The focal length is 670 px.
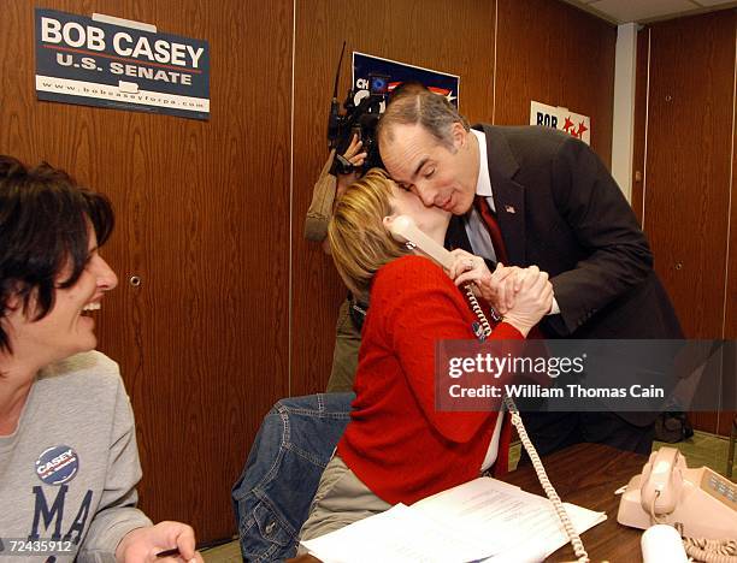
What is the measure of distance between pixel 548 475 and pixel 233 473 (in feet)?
6.12

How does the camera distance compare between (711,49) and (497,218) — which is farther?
(711,49)

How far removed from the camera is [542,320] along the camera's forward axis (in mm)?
1613

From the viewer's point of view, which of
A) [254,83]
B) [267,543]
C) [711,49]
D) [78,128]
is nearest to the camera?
[267,543]

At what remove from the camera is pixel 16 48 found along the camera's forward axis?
215 centimetres

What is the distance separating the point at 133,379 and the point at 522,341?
1.71 meters

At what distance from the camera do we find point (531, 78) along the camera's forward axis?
4.12m

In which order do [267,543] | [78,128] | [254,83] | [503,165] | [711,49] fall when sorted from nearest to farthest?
1. [267,543]
2. [503,165]
3. [78,128]
4. [254,83]
5. [711,49]

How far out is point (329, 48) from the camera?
3.00 metres

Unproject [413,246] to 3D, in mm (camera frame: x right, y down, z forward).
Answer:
(95, -74, 1398)

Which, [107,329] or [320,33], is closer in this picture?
[107,329]

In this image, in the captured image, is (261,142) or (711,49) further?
(711,49)

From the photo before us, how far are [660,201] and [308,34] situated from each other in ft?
9.65

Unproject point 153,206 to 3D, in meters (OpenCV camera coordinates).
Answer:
(-0.81, -0.28, 2.51)

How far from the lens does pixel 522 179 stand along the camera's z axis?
5.59ft

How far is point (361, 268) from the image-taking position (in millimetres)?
1416

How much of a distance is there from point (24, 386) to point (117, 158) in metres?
1.56

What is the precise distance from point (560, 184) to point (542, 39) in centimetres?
286

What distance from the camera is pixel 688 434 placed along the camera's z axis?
14.2ft

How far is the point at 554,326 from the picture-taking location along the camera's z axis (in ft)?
5.12

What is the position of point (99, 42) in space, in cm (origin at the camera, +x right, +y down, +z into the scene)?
(-93, -83, 231)

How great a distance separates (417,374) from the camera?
118 centimetres

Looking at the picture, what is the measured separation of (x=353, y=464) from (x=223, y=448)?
1689 mm
